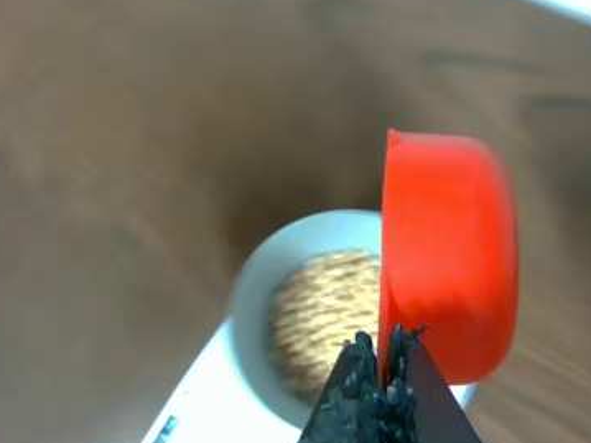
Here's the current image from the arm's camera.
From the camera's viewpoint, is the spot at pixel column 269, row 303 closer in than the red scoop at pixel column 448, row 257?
no
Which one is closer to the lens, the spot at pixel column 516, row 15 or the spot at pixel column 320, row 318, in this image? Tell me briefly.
It looks like the spot at pixel column 320, row 318 is nearer.
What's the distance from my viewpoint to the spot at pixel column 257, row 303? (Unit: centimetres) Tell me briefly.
It's roughly 31.7 cm from the lens.
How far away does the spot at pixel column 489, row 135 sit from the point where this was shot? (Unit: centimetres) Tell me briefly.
It's about 38.9 cm away.
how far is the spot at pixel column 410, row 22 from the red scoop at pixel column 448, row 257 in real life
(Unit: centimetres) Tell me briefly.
About 38.2 cm apart.
